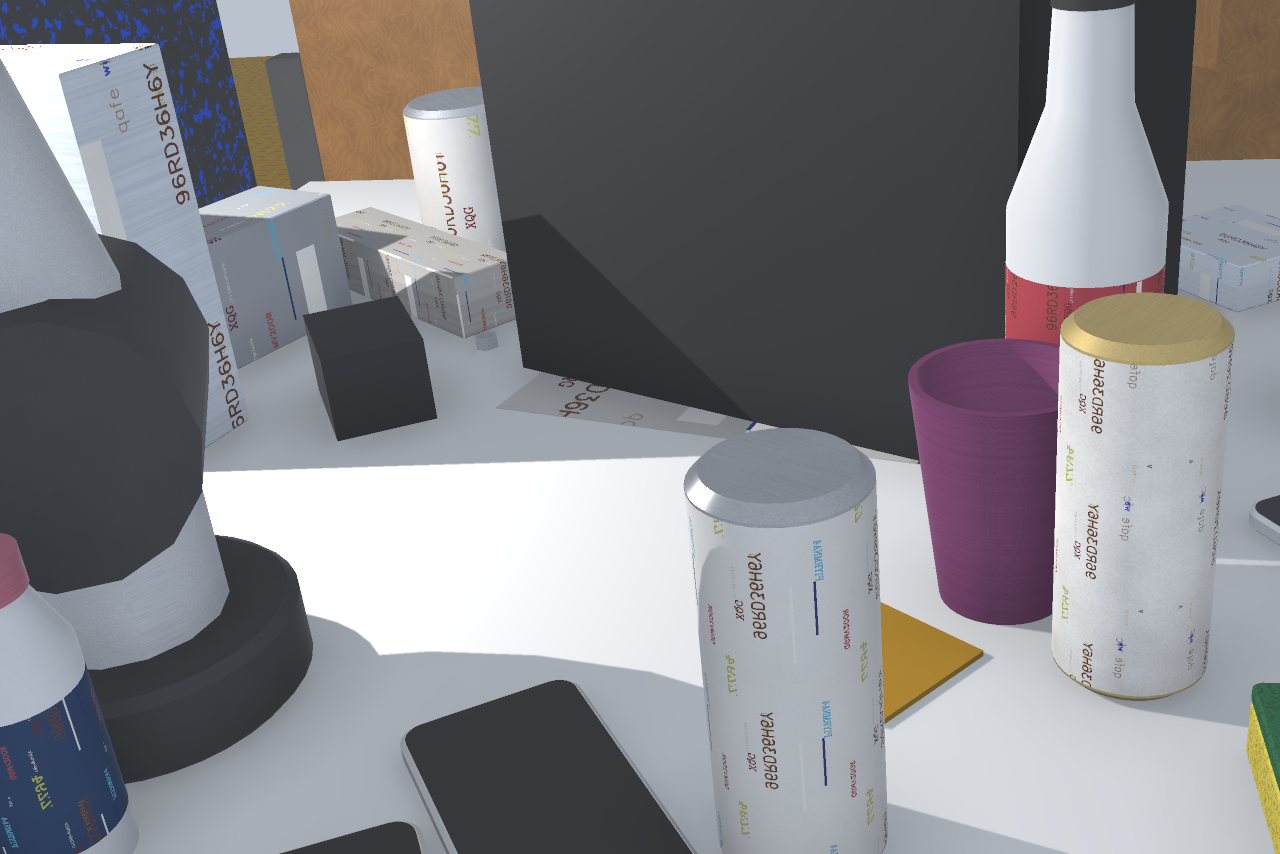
> Is the nut at [486, 340] further away from the camera than the cup at [990, 474]? True or false?
True
> Is point [907, 102] further away from the camera than the can at [790, 641]? True or false?
True
> Is the box at [1231, 257] further away from the camera than point [193, 149]? True or false?
False
> Is point [52, 489] further away from the camera than point [466, 236]? True or false?
False
